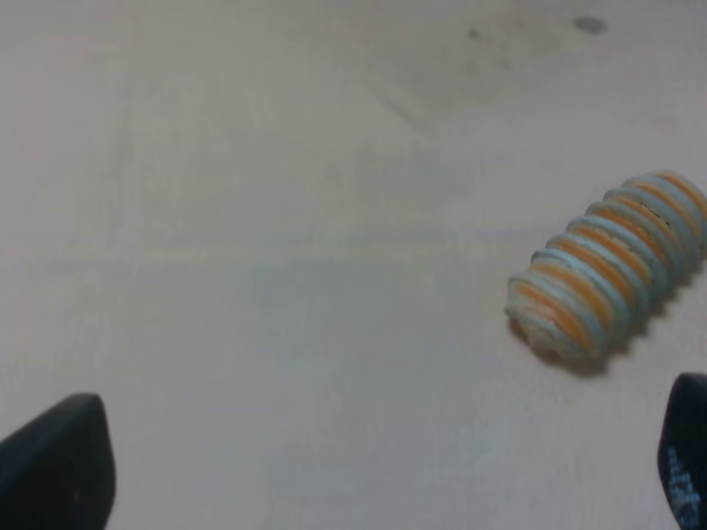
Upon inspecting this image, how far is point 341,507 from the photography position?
1.064 ft

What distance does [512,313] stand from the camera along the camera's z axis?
1.271 ft

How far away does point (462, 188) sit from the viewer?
467mm

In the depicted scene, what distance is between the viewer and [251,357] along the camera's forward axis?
0.375m

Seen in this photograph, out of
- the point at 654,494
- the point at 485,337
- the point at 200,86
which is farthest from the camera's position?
the point at 200,86

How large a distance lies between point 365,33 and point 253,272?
273mm

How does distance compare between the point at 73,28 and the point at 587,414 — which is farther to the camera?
the point at 73,28

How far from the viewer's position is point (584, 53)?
0.575 m

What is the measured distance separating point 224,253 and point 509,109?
25.3cm

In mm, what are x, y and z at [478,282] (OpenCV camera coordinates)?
(78, 13, 415)

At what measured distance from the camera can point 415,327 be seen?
1.284 ft

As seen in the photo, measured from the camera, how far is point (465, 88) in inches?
21.21

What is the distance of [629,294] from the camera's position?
0.373 m

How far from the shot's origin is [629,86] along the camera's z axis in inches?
21.55

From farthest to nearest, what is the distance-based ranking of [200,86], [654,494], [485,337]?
[200,86]
[485,337]
[654,494]

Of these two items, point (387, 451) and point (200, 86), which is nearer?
point (387, 451)

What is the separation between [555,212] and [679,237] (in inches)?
3.30

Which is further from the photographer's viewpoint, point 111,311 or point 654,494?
point 111,311

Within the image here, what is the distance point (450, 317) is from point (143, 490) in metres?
0.190

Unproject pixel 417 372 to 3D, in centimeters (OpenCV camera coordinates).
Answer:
(3.6, 6.2, 37.2)

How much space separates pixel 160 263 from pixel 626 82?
15.55 inches

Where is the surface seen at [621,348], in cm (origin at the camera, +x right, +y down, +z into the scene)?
(15.4, 5.0, 38.7)

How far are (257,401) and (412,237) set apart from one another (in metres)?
0.149
